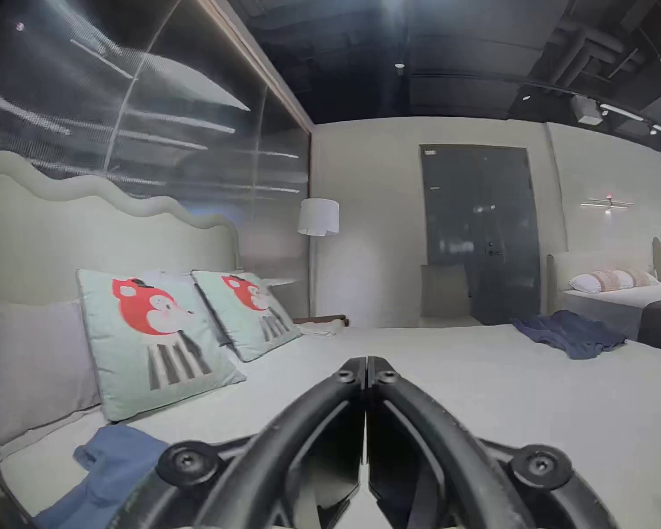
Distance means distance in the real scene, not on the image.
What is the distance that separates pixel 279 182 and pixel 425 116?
2.032 metres

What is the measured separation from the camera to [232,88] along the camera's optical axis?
4.945 feet

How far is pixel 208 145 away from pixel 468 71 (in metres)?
2.463

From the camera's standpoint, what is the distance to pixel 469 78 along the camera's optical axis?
74.34 inches

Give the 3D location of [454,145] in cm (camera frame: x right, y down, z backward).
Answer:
(147.3, -145.4, -260.9)

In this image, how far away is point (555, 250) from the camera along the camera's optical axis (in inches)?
88.17

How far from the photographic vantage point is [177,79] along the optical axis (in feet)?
3.297

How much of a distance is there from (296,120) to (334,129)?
58.5 cm

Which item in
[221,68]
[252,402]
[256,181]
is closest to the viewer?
[252,402]

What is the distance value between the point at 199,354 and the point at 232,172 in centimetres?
140.6

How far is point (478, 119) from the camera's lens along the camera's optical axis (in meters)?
2.517

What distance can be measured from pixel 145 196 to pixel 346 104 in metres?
2.951

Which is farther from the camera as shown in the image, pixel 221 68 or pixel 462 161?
pixel 462 161

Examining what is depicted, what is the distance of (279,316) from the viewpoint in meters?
1.080

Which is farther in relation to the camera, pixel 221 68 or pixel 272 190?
pixel 272 190

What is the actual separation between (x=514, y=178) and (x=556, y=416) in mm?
3058

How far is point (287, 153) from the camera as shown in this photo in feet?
8.146

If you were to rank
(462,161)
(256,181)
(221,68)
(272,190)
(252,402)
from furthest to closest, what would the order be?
(462,161), (272,190), (256,181), (221,68), (252,402)

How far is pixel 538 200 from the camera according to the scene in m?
2.306

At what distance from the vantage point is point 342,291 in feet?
9.438

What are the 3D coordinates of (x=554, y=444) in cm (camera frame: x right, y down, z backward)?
(36.0, 31.5, -23.7)

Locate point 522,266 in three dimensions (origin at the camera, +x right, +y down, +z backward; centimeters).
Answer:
(221.1, 4.1, -238.0)

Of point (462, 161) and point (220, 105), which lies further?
point (462, 161)
